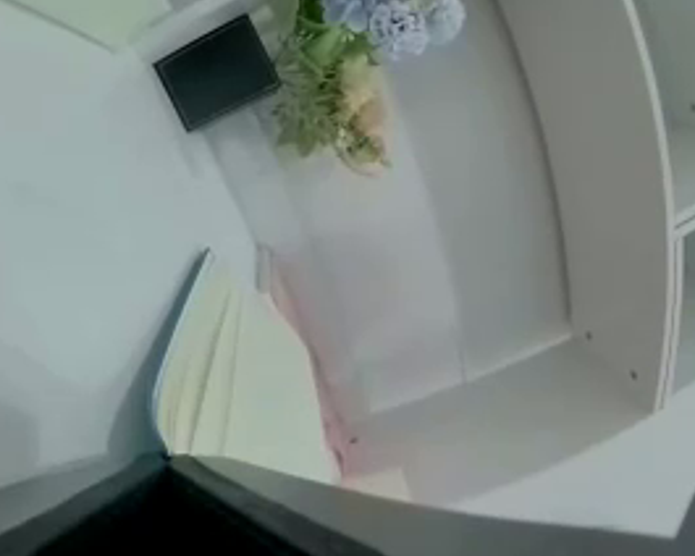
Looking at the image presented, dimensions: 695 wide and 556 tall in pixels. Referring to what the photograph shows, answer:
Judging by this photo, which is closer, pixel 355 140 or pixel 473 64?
pixel 355 140

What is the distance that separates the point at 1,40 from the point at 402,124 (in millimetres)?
576

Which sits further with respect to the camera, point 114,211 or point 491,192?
point 491,192

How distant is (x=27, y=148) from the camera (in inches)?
3.99

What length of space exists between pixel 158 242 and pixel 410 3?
0.822ft

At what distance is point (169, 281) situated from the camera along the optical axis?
194 mm

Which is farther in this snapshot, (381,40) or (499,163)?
(499,163)

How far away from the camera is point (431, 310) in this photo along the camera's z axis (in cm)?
73.9

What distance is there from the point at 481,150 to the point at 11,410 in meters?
0.700

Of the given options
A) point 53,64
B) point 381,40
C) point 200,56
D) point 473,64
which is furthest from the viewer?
point 473,64

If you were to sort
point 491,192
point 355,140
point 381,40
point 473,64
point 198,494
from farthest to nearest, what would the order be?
point 491,192, point 473,64, point 355,140, point 381,40, point 198,494

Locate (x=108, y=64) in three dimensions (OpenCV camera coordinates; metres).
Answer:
(-0.153, -0.154, 0.219)

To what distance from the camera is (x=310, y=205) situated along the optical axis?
62.0 centimetres

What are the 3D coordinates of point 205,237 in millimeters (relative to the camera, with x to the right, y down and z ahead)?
(-111, -33, 308)

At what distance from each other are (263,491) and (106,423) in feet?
0.212

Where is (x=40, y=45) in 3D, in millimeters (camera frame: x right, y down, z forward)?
(-131, -113, 128)

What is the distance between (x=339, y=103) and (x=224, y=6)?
19.3 centimetres

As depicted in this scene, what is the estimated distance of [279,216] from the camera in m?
0.608

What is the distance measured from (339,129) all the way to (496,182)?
12.68 inches

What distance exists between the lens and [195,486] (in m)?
0.086

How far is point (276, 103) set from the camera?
19.08 inches

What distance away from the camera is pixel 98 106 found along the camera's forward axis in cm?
17.8

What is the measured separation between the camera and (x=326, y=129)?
48.4 centimetres
